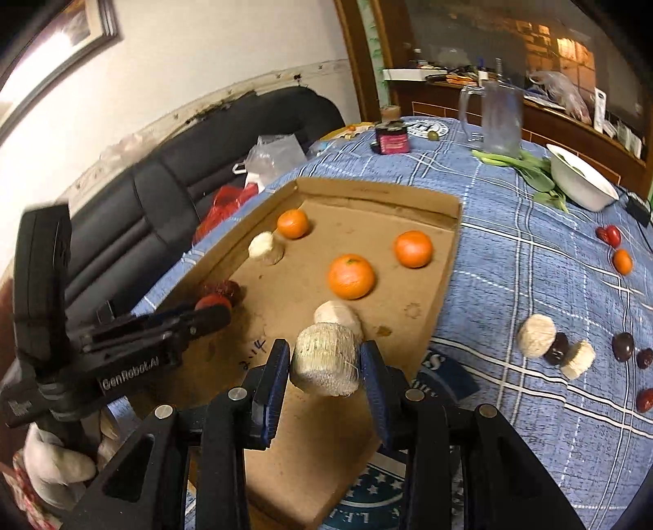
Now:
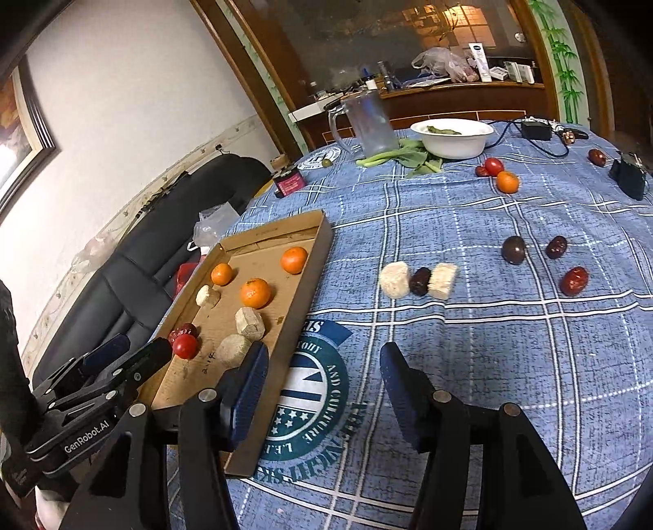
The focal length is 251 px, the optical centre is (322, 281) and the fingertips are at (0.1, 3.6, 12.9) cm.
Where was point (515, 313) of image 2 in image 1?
[607, 415]
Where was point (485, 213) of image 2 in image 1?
[607, 289]
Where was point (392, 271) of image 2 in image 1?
[539, 326]
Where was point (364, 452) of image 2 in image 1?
out of view
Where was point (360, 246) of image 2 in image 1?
[491, 265]
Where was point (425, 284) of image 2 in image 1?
[563, 356]
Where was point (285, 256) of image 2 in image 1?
[404, 239]
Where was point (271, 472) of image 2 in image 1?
out of view
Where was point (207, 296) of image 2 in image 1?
[269, 250]
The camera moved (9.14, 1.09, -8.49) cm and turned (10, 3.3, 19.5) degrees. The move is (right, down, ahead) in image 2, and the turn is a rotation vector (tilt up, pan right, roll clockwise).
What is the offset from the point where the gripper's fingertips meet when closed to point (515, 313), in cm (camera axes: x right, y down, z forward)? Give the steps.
In image 1: (607, 415)
Lens distortion: too large to triangulate
Estimated depth ≈ 15.3 cm
Right of the camera ≈ 15.1 cm
Down from the camera ≈ 2.5 cm
Offset = (right, down, depth) − fingertips = (15.1, 2.5, 15.3) − (0.1, 3.6, 12.9) = (15.0, -1.1, 2.4) cm
Is that point where the fingertips would close? no
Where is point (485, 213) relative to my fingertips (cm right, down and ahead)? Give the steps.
In image 1: (607, 289)
Lens distortion: too large to triangulate
Estimated depth ≈ 23.2 cm
Right of the camera ≈ 18.4 cm
Down from the camera ≈ -7.7 cm
Offset = (right, down, depth) − fingertips = (18.4, -7.7, 23.2) − (0.1, 3.6, 12.9) = (18.3, -11.3, 10.3) cm
Is that point where the fingertips would close? no
